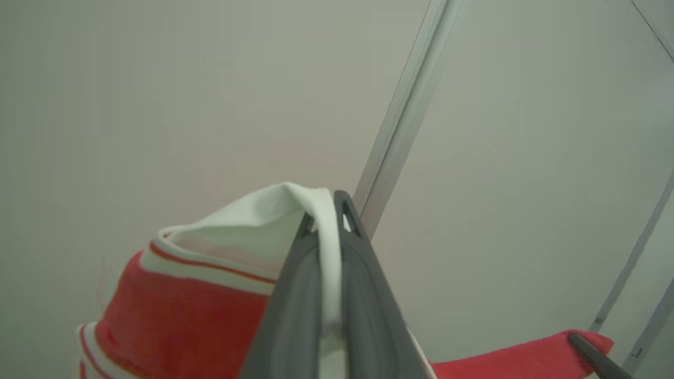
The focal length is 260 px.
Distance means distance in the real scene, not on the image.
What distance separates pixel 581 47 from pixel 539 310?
0.637 metres

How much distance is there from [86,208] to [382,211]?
16.88 inches

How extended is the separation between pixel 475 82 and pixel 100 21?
533 mm

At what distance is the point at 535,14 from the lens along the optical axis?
0.418m

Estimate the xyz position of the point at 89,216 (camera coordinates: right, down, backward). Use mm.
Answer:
(-335, 45, -337)

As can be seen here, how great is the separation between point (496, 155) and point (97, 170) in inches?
25.13

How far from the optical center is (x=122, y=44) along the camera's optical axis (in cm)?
29.9

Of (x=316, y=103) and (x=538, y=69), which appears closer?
(x=316, y=103)

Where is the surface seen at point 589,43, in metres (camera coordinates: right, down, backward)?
(0.465, -0.259, -0.451)

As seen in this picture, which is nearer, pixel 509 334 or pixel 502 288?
pixel 502 288

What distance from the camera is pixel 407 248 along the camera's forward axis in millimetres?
477

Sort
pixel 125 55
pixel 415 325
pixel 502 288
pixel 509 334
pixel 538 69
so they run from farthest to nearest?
1. pixel 509 334
2. pixel 502 288
3. pixel 415 325
4. pixel 538 69
5. pixel 125 55

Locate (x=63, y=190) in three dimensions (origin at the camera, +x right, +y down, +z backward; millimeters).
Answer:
(-359, 10, -322)

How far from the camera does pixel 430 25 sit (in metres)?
0.393

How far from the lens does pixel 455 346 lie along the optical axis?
23.44 inches

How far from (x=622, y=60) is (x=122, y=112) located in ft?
2.815

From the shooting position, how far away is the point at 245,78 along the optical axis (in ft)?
1.123

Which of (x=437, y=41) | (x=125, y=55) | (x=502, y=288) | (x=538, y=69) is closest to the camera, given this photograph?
(x=125, y=55)

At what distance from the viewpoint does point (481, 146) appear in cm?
46.7

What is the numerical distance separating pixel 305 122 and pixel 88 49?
0.275m

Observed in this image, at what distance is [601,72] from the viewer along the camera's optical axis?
1.544 feet

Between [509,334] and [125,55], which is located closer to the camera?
[125,55]

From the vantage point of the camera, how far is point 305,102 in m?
0.367
